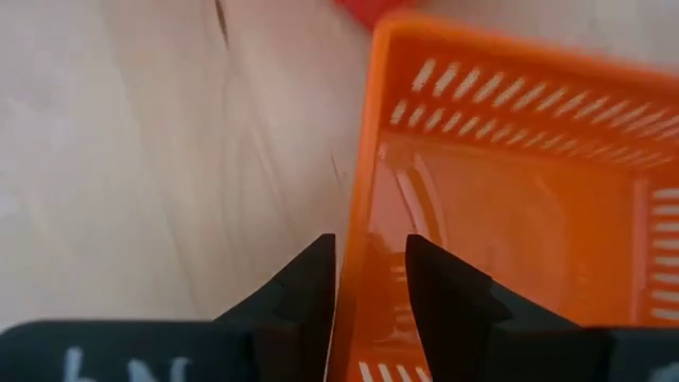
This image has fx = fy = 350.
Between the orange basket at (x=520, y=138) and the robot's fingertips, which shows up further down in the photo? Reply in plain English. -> In the photo, the robot's fingertips appear further down.
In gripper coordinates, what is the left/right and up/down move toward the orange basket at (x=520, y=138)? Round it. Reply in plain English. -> The alignment correction needed for the orange basket at (x=520, y=138) in the end effector's frame is 6 cm to the right and 3 cm up.
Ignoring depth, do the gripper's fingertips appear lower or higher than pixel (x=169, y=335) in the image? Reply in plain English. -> In the image, the gripper's fingertips appear higher than pixel (x=169, y=335).
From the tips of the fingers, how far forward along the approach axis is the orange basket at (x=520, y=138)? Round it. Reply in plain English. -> The remaining forward travel before the fingers are even with the orange basket at (x=520, y=138) is 4 cm.
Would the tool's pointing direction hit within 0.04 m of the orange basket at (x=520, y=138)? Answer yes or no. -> No
